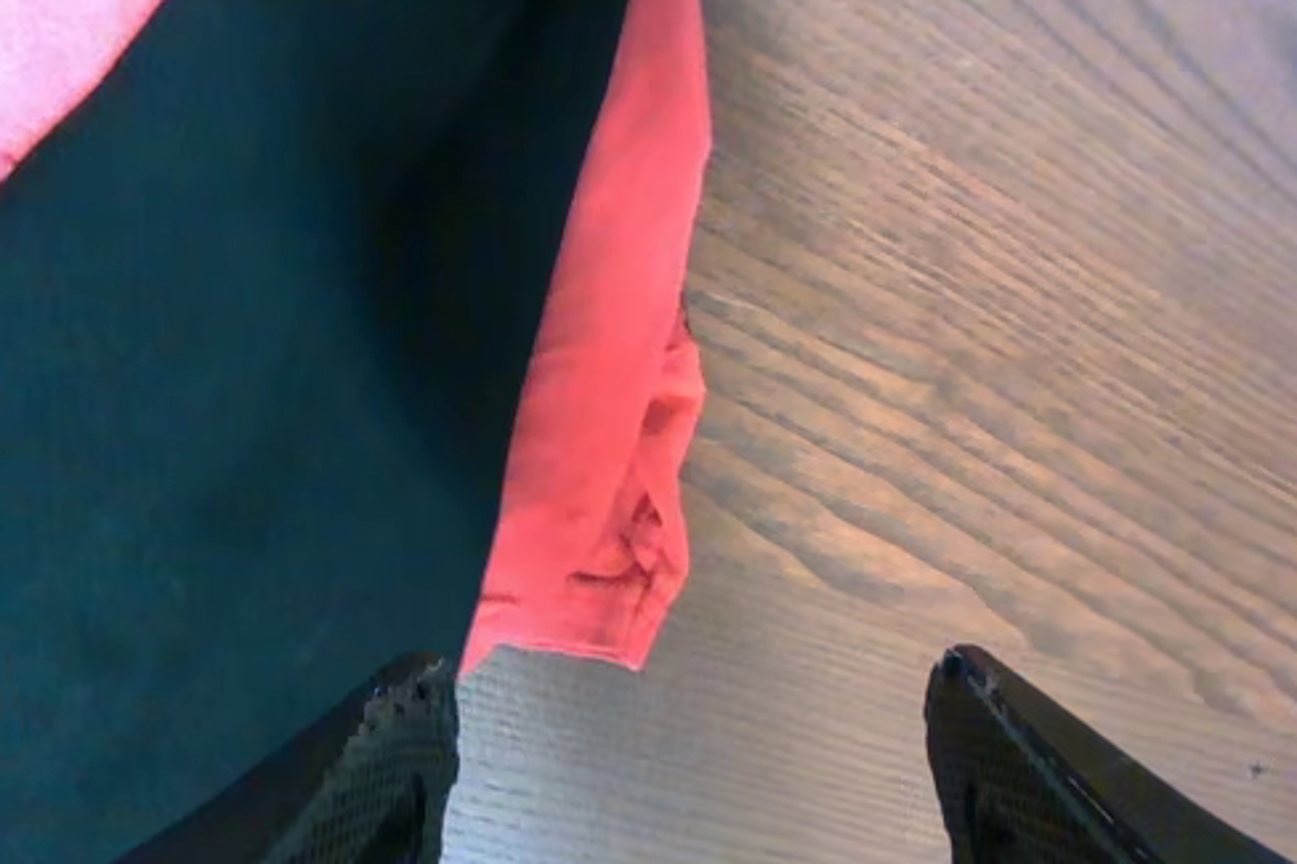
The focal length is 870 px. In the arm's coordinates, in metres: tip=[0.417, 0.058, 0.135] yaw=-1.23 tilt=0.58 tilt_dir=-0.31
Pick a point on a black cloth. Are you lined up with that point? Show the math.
Black cloth: at (155, 413)
Spot straight below the gripper: (502, 517)
Offset right in the image ≈ -0.073 m
Offset up in the image ≈ 0.027 m
Image right, in the arm's axes = (cos(yaw), sin(yaw)) = (cos(-1.23), sin(-1.23)) = (0.334, -0.942)
Image up, in the arm's axes = (-sin(yaw), cos(yaw)) = (0.942, 0.334)
Move = offset right · image right + offset up · image up = -0.073 · (0.334, -0.942) + 0.027 · (0.942, 0.334) = (0.001, 0.078) m
New position = tip + move = (0.417, 0.058) + (0.001, 0.078) = (0.418, 0.136) m
Distance to move = √(0.001² + 0.078²) = 0.078 m
Lined up (within 0.02 m)? 0.078 ≥ 0.02, so no
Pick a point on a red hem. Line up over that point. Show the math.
Red hem: at (609, 439)
Spot straight below the gripper: (502, 517)
Offset right in the image ≈ 0.026 m
Offset up in the image ≈ 0.019 m
Image right, in the arm's axes = (cos(yaw), sin(yaw)) = (cos(-1.23), sin(-1.23)) = (0.334, -0.942)
Image up, in the arm's axes = (-sin(yaw), cos(yaw)) = (0.942, 0.334)
Move = offset right · image right + offset up · image up = 0.026 · (0.334, -0.942) + 0.019 · (0.942, 0.334) = (0.027, -0.018) m
New position = tip + move = (0.417, 0.058) + (0.027, -0.018) = (0.444, 0.040) m
Distance to move = √(0.027² + (-0.018)²) = 0.032 m
Lined up before moving (within 0.02 m)? 0.032 ≥ 0.02, so no
